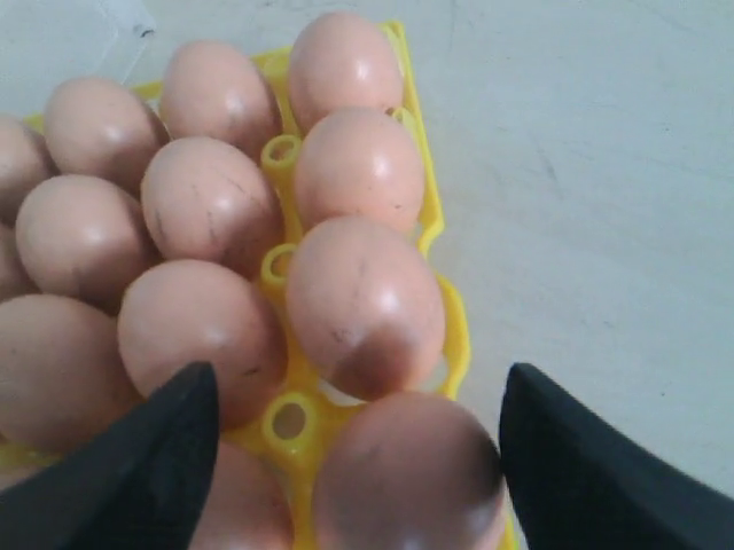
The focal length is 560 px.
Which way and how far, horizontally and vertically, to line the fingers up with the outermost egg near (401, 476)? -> 7 millimetres right and 5 millimetres down
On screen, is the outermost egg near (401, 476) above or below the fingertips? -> below
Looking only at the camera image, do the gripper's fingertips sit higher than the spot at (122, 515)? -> yes
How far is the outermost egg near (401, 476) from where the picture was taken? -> 107 millimetres
